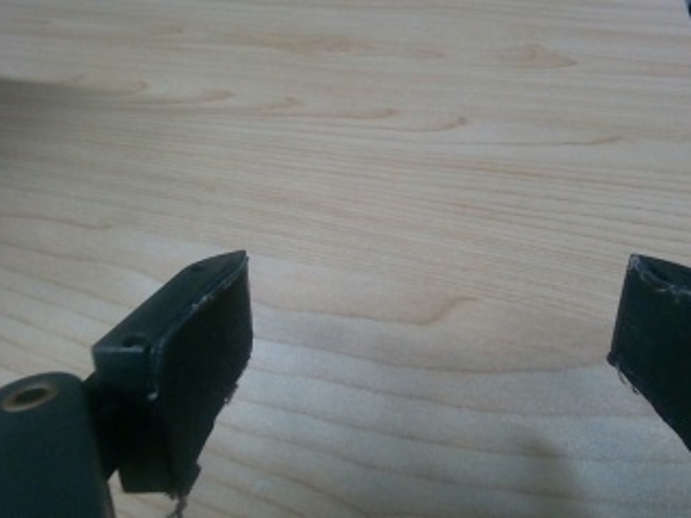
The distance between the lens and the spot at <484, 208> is 169 millimetres.
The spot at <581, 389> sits 121 millimetres from the camera.
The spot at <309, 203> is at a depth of 181 millimetres.
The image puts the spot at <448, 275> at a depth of 151 millimetres.
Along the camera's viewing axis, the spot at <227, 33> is 286 millimetres out.
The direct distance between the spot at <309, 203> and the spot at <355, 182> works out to 20 millimetres.
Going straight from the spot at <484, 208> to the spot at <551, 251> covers 29 millimetres.
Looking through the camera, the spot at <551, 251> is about 153 millimetres away.
